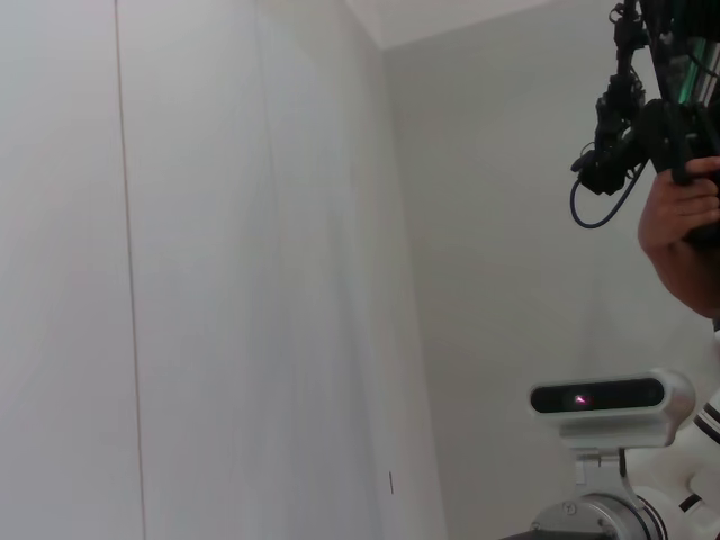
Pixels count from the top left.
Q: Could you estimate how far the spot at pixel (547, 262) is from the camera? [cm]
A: Close to 170.7 cm.
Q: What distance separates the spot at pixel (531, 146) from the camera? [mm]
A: Looks like 1771 mm.
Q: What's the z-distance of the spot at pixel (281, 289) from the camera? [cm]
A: 103.5 cm or so.
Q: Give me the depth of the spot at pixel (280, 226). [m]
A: The spot at pixel (280, 226) sits about 1.075 m away.
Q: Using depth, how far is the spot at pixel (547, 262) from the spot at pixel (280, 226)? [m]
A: Around 0.870 m, point to point.
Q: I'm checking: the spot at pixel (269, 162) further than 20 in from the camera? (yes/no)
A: yes
